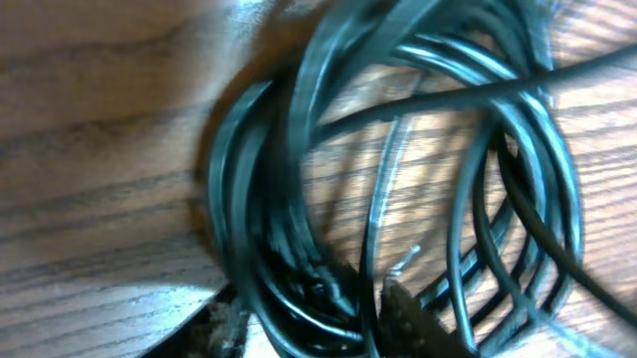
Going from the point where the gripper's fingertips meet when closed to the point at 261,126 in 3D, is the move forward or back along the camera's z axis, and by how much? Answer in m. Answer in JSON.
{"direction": "back", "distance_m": 0.019}

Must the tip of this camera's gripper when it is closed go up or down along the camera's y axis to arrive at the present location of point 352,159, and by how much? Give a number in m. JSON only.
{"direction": "up", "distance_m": 0.039}

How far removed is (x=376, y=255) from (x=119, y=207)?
0.080 metres

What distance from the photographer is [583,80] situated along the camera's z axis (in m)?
0.113

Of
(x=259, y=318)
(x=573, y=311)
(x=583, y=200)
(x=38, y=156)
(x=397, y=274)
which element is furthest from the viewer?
(x=573, y=311)

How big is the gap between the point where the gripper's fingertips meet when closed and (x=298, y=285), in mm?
6

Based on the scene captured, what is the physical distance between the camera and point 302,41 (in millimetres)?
73

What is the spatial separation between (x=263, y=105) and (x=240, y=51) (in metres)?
0.013

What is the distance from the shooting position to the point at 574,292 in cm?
19.5

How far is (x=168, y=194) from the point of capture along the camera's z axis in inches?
3.05

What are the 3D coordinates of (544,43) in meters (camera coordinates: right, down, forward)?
(0.068, -0.041, 0.096)

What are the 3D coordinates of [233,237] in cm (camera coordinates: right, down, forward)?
(-2.2, 1.5, 8.4)

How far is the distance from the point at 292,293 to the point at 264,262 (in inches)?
0.59

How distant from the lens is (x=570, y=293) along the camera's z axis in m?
0.194

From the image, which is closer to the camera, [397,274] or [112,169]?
[112,169]

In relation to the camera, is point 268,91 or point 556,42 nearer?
point 268,91

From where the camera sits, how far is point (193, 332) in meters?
0.062

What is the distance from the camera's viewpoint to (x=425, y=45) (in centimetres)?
8.0

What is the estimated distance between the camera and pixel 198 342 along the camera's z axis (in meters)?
0.059

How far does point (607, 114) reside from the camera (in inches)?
5.00

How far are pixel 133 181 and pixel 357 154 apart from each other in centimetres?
5.7

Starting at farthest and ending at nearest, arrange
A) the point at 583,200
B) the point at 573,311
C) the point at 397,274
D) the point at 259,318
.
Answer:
1. the point at 573,311
2. the point at 583,200
3. the point at 397,274
4. the point at 259,318

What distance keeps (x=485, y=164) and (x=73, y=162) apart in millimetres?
118

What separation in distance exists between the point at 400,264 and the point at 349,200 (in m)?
0.040

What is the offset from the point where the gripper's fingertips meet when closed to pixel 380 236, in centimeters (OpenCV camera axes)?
(2.2, -1.4, 1.5)

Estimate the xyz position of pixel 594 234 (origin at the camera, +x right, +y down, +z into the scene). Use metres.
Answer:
(0.146, 0.029, 0.169)
